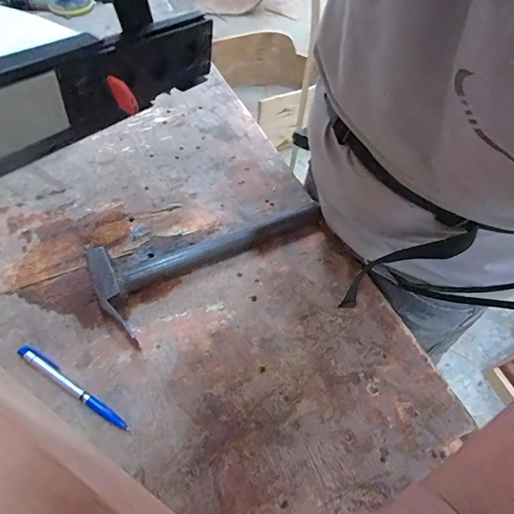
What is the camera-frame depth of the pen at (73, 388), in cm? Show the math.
Edges: (20, 347), (129, 428)
Real size across the view ≈ 13.6 cm
Size in pixels = √((129 - 20)² + (428 - 347)²) = 136 px
Focal length ≈ 370 px
Depth = focal length · real size / size in pixels = 370 · 13.6 / 136 = 37.0 cm
